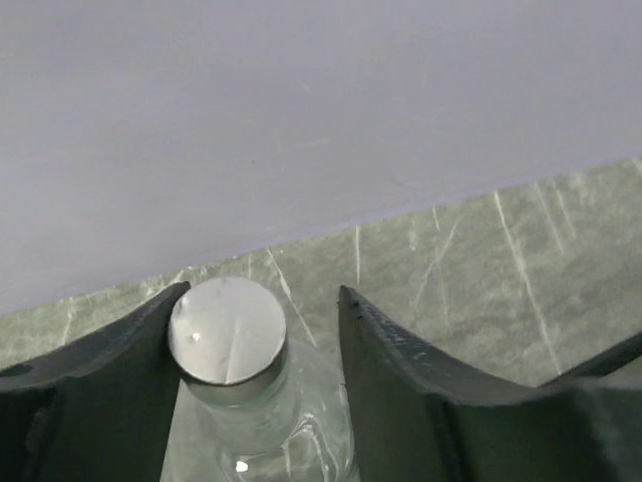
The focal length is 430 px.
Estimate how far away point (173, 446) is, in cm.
32.4
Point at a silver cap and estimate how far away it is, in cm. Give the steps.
Location: (226, 325)
Opposite edges: (225, 277), (228, 404)
Span in pixels = sqrt((228 - 225)**2 + (404 - 277)**2) = 127 px
True span ~ 3.5 cm
Distance from the camera = focal length * true span / span in pixels = 430 * 3.5 / 127 = 11.9 cm
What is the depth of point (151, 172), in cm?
33.6
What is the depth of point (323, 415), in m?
0.33
